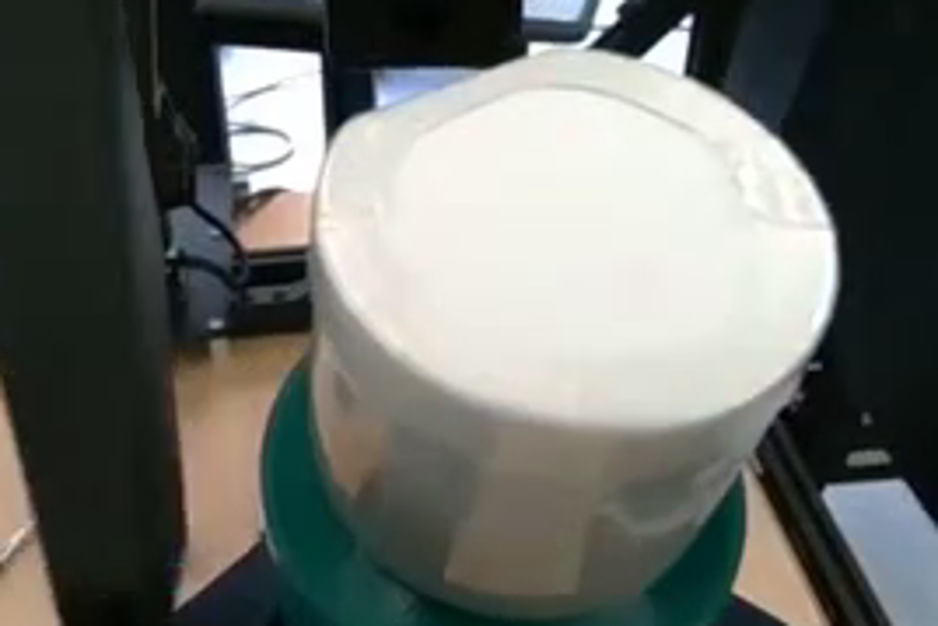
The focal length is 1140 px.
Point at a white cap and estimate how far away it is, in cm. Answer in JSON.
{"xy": [579, 246], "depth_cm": 5.8}
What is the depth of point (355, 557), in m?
0.073
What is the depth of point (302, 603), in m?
0.074
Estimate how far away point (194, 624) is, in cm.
8.5
